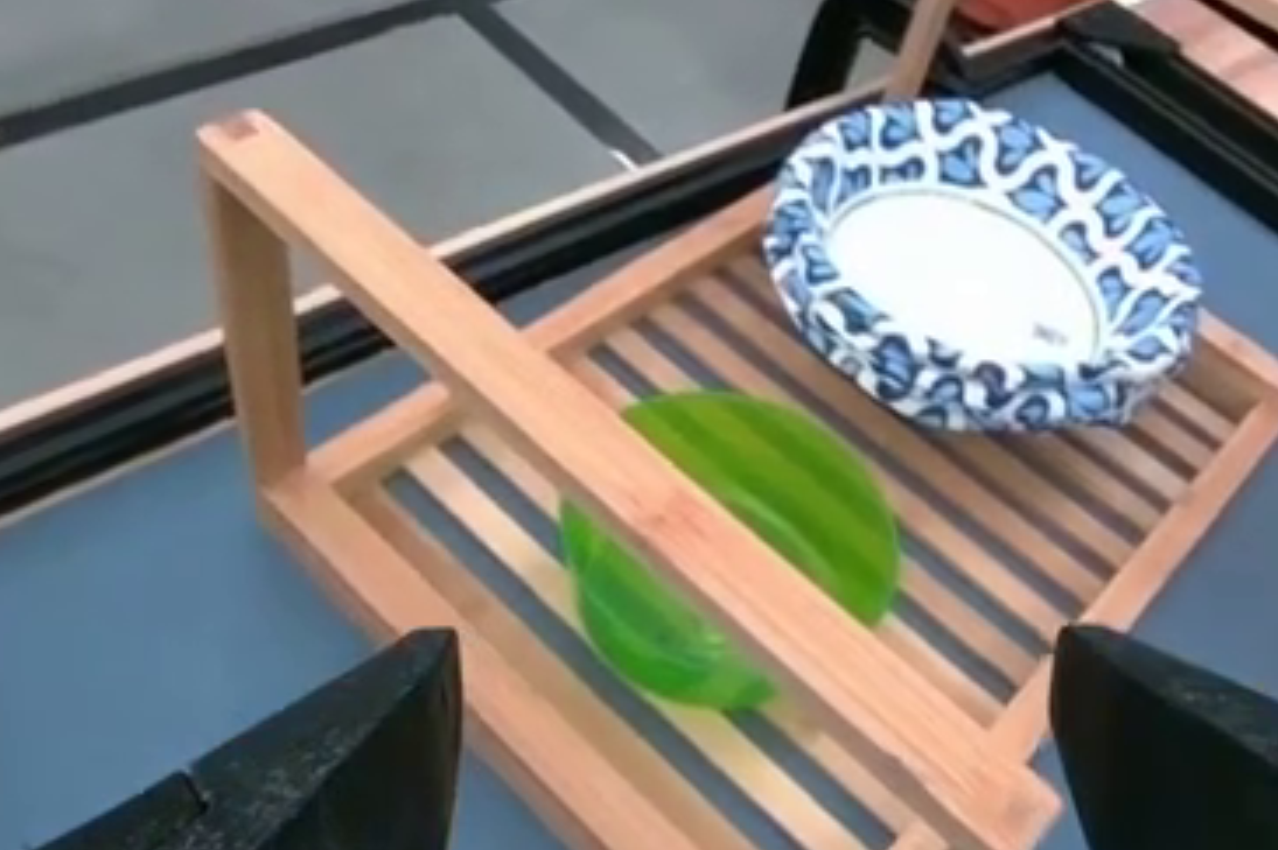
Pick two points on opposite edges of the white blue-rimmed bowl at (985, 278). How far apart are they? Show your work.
Actual size ≈ 18.4 cm
Opposite edges: (779, 175), (1171, 370)
Size in the image = √((1171 - 779)² + (370 - 175)²) = 438 px
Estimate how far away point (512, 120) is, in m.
2.226
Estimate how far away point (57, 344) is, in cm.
164.5
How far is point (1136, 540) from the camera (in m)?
0.493
